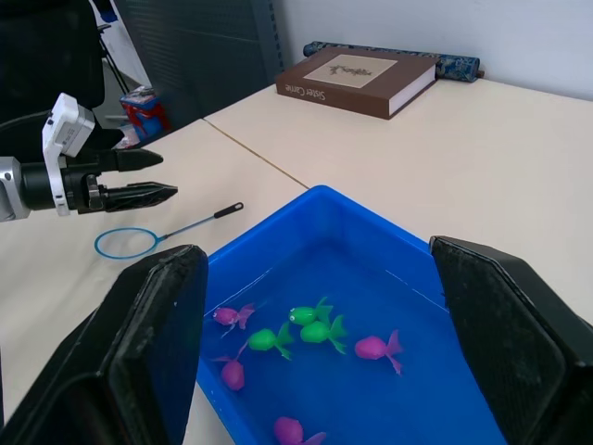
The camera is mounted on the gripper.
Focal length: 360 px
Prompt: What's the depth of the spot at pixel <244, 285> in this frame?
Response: 34.0 cm

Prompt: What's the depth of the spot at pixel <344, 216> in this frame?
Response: 33.2 cm

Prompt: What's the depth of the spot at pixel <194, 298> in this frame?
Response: 8.5 cm

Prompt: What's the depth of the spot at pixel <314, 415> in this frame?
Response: 25.7 cm

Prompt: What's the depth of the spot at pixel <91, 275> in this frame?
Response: 42.4 cm

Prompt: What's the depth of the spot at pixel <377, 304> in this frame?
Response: 31.0 cm

